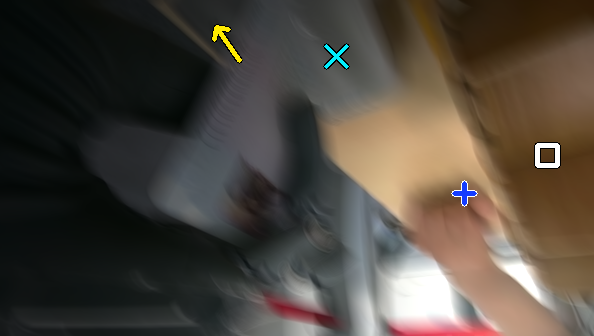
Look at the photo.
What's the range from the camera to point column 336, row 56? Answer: Approx. 164 mm.
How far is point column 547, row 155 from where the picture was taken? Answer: Approx. 164 mm.
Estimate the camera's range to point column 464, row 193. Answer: Approx. 368 mm.
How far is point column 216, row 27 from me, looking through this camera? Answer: Approx. 159 mm.
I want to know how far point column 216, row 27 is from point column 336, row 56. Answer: Approx. 66 mm.
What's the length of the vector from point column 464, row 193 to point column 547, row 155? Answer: Approx. 218 mm.
